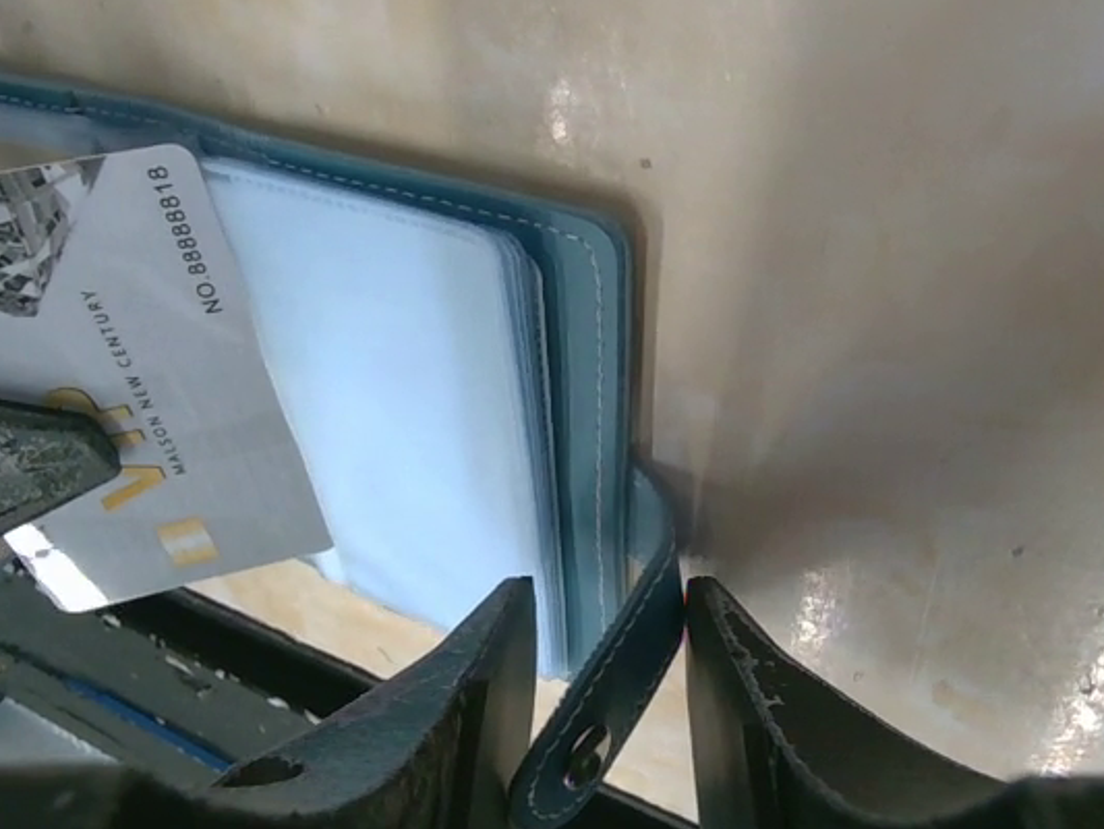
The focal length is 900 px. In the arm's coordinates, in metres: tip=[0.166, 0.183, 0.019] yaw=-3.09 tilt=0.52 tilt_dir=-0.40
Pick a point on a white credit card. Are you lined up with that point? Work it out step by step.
White credit card: pixel (32, 287)
Spot straight below the gripper: (621, 580)
Gap right in the image ≈ -0.087 m
Gap up in the image ≈ 0.046 m
Image right, in the arm's axes = (cos(yaw), sin(yaw)) = (cos(-3.09), sin(-3.09)) = (-0.999, -0.052)
Image up, in the arm's axes = (-sin(yaw), cos(yaw)) = (0.052, -0.999)
Move = gap right * image right + gap up * image up = -0.087 * (-0.999, -0.052) + 0.046 * (0.052, -0.999) = (0.089, -0.041) m
Target = tip + move = (0.166, 0.183) + (0.089, -0.041) = (0.255, 0.142) m
Distance to move = sqrt(0.089^2 + (-0.041)^2) = 0.098 m
Lined up (within 0.02 m)? 0.098 >= 0.02, so no
